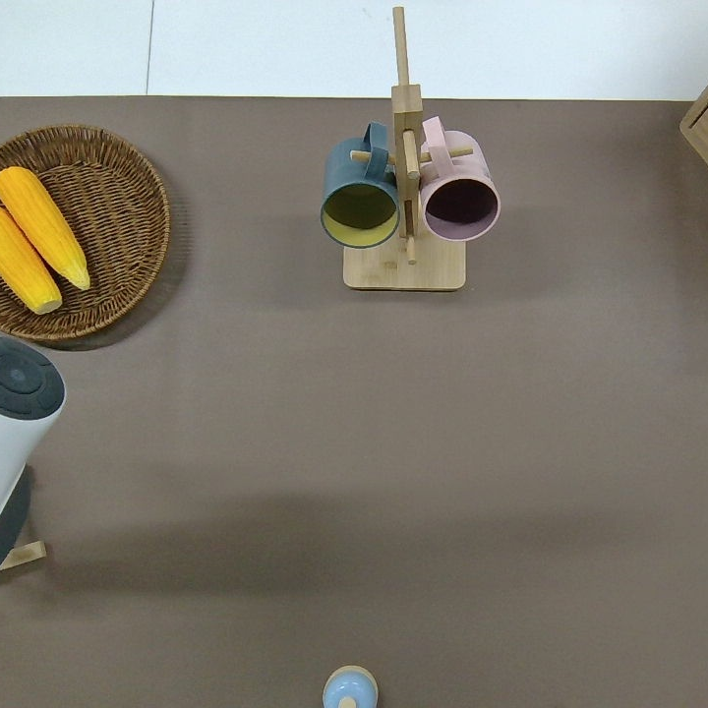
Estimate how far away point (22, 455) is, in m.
0.457
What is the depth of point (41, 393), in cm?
46.4
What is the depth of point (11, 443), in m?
0.446
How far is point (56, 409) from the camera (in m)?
0.471
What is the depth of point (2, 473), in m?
0.444
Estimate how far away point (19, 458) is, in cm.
45.5
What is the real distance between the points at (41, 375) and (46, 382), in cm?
0.6
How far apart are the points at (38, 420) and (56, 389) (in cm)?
2.7
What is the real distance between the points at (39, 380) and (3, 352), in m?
0.028
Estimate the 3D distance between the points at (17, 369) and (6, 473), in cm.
7.0
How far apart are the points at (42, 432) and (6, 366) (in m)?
0.050
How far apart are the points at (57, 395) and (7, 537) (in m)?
0.097
